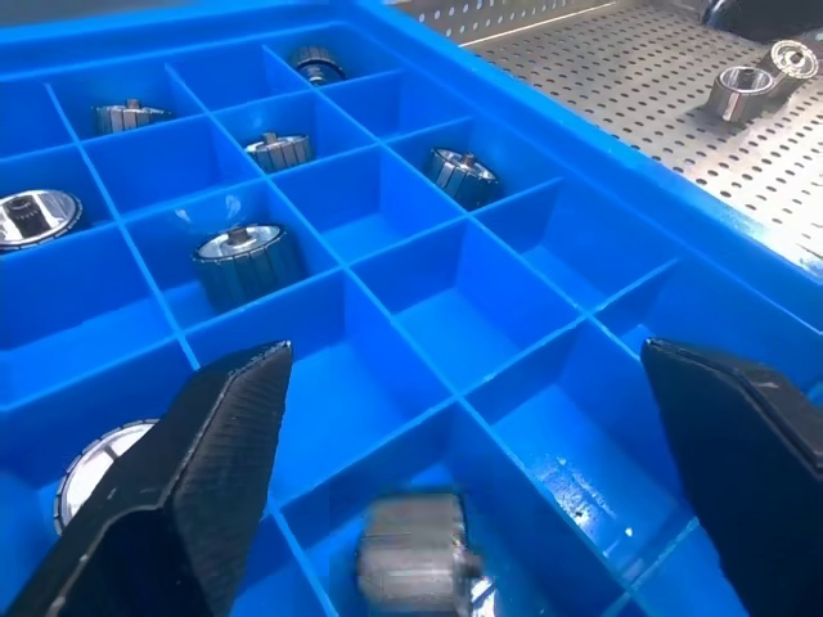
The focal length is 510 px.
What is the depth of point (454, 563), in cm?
11.7
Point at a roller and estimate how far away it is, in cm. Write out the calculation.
Pixel: (413, 567)
Edges: (356, 552), (475, 552)
Apparent size = 475 − 356 = 119 px
Real size ≈ 2.8 cm
Distance = focal length × real size / apparent size = 510 × 2.8 / 119 = 12.0 cm
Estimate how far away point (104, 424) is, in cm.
14.1
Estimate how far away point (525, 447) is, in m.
0.17
